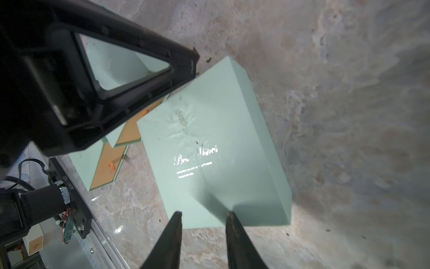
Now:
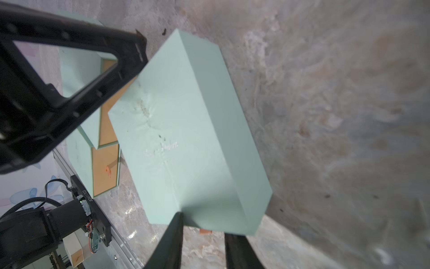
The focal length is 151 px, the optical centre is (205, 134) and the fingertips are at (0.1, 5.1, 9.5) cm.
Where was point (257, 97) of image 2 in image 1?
[287, 142]
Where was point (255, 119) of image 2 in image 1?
[281, 158]
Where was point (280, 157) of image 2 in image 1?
[295, 193]
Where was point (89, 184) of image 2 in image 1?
[89, 176]
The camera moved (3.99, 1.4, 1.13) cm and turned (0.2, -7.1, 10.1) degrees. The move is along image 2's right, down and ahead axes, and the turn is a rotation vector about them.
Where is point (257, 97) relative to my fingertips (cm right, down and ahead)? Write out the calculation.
Same point in image 1: (287, 142)
Lens distortion: small
Corrected for the turn = (287, 142) rotated by (-0.2, 7.1, -10.1) degrees = (313, 126)
Disparity in x = 313 − 257 = 56 px
Pixels from centre = 313 − 205 = 108 px
Depth = (focal length × move right − pixels from centre × move ahead) ÷ disparity = (151 × 3.99 − 108 × 1.13) ÷ 56 = (602.49 − 122.04) ÷ 56 = 480.45 ÷ 56 = 8.6 cm
Right of the camera = (x − centre x) × depth ÷ focal length = (257 − 205) × 8.6 ÷ 151 = 3.0 cm
Down from the camera = (y − centre y) × depth ÷ focal length = (97 − 134) × 8.6 ÷ 151 = -2.1 cm
From the fingertips = (right, down, depth) − fingertips = (3.0, -2.1, 8.6) − (0.1, 5.1, 9.5) = (2.9, -7.2, -0.9) cm
Between the fingers? no
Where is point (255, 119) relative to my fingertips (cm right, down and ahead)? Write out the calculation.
Same point in image 1: (281, 158)
Lens distortion: small
Corrected for the turn = (281, 158) rotated by (-0.2, 7.1, -10.1) degrees = (310, 144)
Disparity in x = 310 − 255 = 55 px
Pixels from centre = 310 − 205 = 105 px
Depth = (focal length × move right − pixels from centre × move ahead) ÷ disparity = (151 × 3.99 − 105 × 1.13) ÷ 55 = (602.49 − 118.65) ÷ 55 = 483.84 ÷ 55 = 8.8 cm
Right of the camera = (x − centre x) × depth ÷ focal length = (255 − 205) × 8.8 ÷ 151 = 2.9 cm
Down from the camera = (y − centre y) × depth ÷ focal length = (119 − 134) × 8.8 ÷ 151 = -0.9 cm
From the fingertips = (right, down, depth) − fingertips = (2.9, -0.9, 8.8) − (0.1, 5.1, 9.5) = (2.8, -6.0, -0.7) cm
Between the fingers? no
